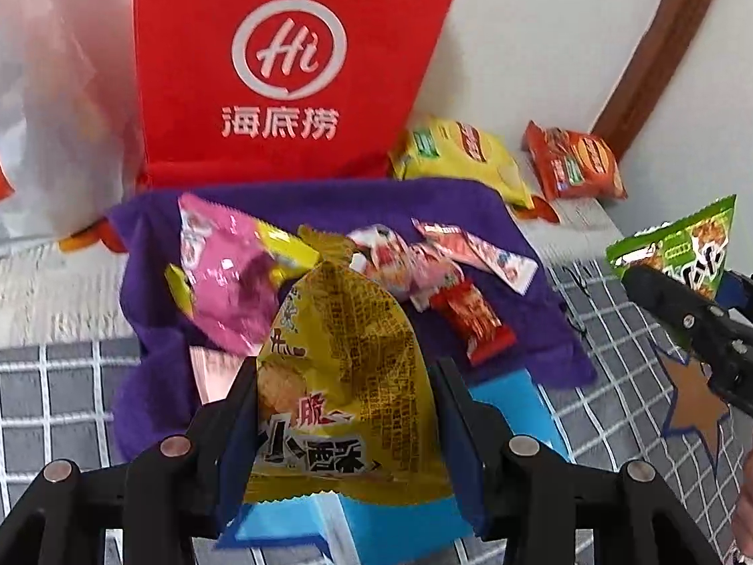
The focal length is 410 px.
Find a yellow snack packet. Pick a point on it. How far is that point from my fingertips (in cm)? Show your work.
Where the fingertips would meet: at (347, 370), depth ≈ 13.1 cm
Yellow snack packet: at (346, 397), depth ≈ 9.2 cm
Ahead = object depth - fingertip depth = 9.2 - 13.1 = -3.9 cm
Right of the fingertips ≈ 0.0 cm
Down from the fingertips ≈ -0.4 cm
Distance = √(ahead² + right² + down²) = √((-3.9)² + 0.0² + (-0.4)²) = 3.9 cm
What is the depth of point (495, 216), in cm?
39.3
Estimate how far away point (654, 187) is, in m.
0.549
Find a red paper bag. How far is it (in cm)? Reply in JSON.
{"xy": [289, 19], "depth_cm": 24.9}
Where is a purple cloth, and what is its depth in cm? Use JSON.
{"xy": [156, 406], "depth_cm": 21.2}
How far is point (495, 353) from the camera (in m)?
0.314
